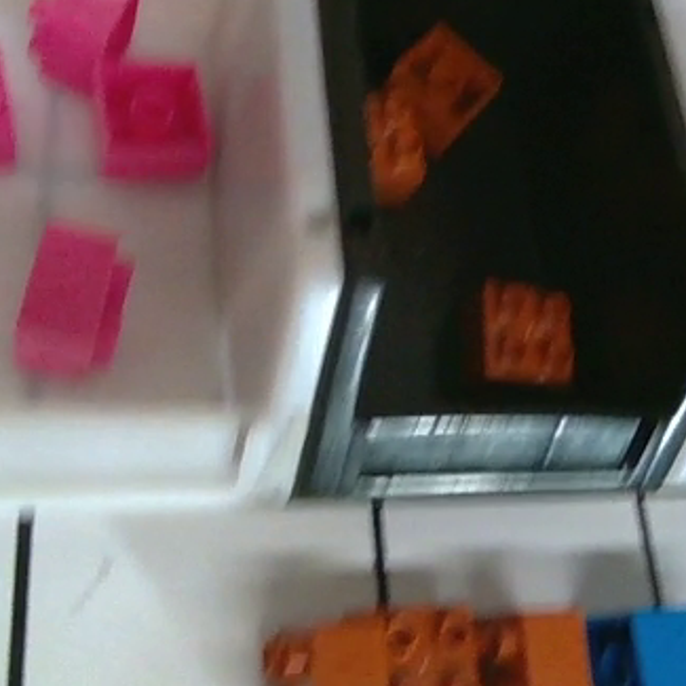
Operator check: the pink-filled white bin seen at x=9, y=446 left or right of TCP?
A) right
B) left
=> B)
Is the gripper going to be short of the pink-filled white bin seen at x=9, y=446 even after moving 200 mm in the direction it points?
A) No
B) Yes
=> A)
